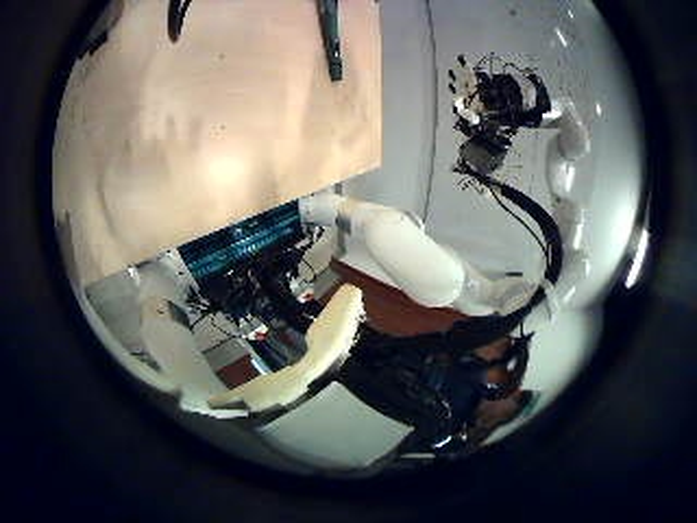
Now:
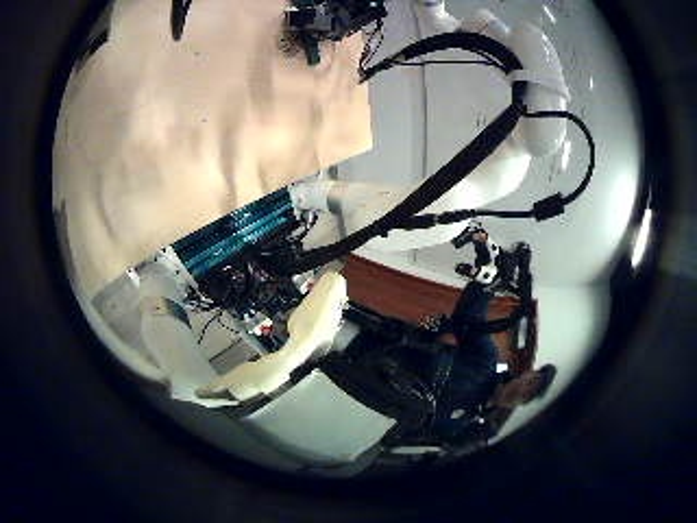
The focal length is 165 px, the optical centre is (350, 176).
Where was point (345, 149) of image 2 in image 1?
[357, 165]
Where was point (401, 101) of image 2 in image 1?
[415, 119]
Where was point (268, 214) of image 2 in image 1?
[275, 225]
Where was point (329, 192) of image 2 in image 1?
[340, 209]
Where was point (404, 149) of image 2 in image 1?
[413, 167]
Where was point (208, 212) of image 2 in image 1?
[216, 220]
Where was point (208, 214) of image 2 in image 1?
[216, 222]
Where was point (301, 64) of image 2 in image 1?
[322, 77]
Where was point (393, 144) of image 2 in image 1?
[402, 161]
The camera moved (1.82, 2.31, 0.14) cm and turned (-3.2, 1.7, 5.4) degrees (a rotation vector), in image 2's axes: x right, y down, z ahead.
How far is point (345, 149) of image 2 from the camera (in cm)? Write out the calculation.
Same point in image 1: (357, 165)
Lens distortion: small
With the camera's turn undone = (357, 165) rotated by (3.2, -1.7, -5.4) degrees = (351, 155)
Shift in x = 351 - 345 = 6 px, too small to triangulate
Depth ≈ 57.8 cm
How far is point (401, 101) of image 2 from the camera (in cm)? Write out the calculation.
Same point in image 1: (415, 119)
Lens distortion: small
With the camera's turn undone = (415, 119) rotated by (3.2, -1.7, -5.4) degrees = (405, 103)
Shift in x = 405 - 401 = 4 px, too small to triangulate
Depth ≈ 102.3 cm
